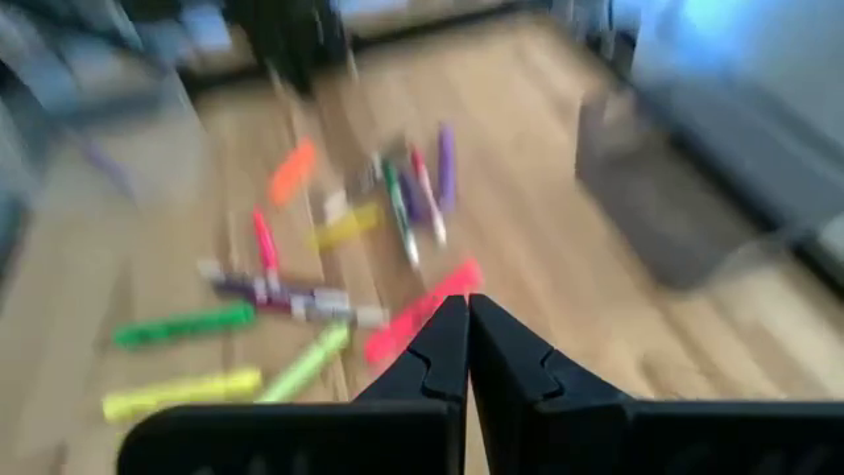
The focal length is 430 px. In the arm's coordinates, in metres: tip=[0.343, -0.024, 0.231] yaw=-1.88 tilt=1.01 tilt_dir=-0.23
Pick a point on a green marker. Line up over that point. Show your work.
Green marker: pixel (145, 334)
Spot straight below the gripper: (487, 468)
Error right in the picture ≈ -0.290 m
Error up in the picture ≈ 0.102 m
Picture right, in the arm's axes = (cos(yaw), sin(yaw)) = (cos(-1.88), sin(-1.88)) = (-0.304, -0.953)
Picture up, in the arm's axes = (-sin(yaw), cos(yaw)) = (0.953, -0.304)
Move = error right · picture right + error up · picture up = -0.290 · (-0.304, -0.953) + 0.102 · (0.953, -0.304) = (0.185, 0.245) m
Goal = tip + move = (0.343, -0.024) + (0.185, 0.245) = (0.528, 0.221) m
Length of the move = √(0.185² + 0.245²) = 0.307 m
Lined up to begin with (within 0.02 m)? 0.307 ≥ 0.02, so no
